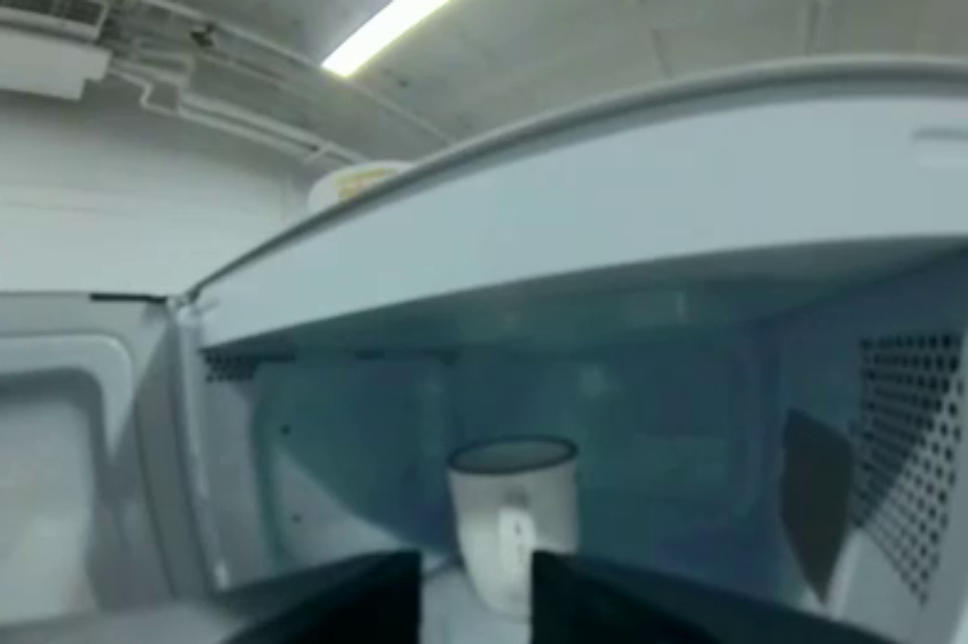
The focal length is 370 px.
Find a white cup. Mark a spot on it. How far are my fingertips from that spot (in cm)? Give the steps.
Where the fingertips would meet: pixel (440, 549), depth ≈ 10.7 cm
White cup: pixel (514, 487), depth ≈ 17.3 cm
Ahead = object depth − fingertip depth = 17.3 − 10.7 = 6.6 cm
Right of the fingertips ≈ 3.2 cm
Down from the fingertips ≈ 0.1 cm
Distance = √(ahead² + right² + down²) = √(6.6² + 3.2² + 0.1²) = 7.3 cm
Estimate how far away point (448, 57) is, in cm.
283.2
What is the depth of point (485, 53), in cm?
278.0
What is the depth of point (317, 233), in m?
0.112
